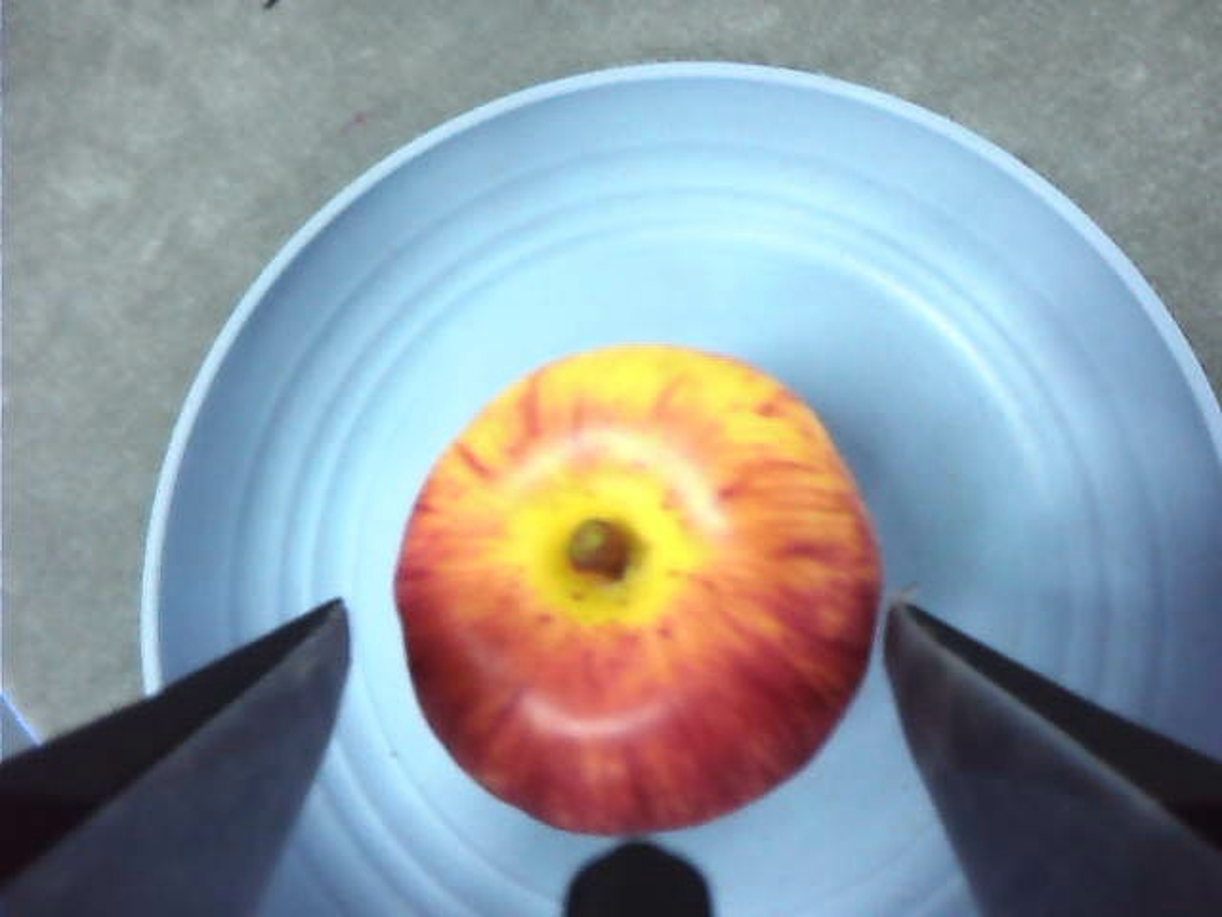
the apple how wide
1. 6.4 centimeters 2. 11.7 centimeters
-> 1
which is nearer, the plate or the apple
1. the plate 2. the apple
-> 2
